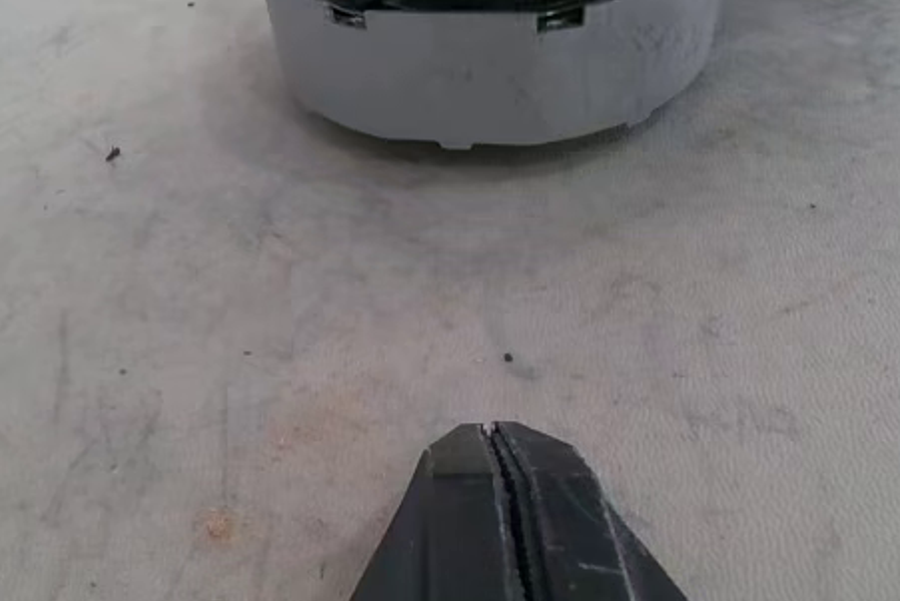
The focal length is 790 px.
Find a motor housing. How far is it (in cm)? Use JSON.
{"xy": [491, 56], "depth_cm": 12.1}
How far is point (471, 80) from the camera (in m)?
0.124
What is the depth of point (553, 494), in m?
0.078
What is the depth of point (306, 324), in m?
0.113
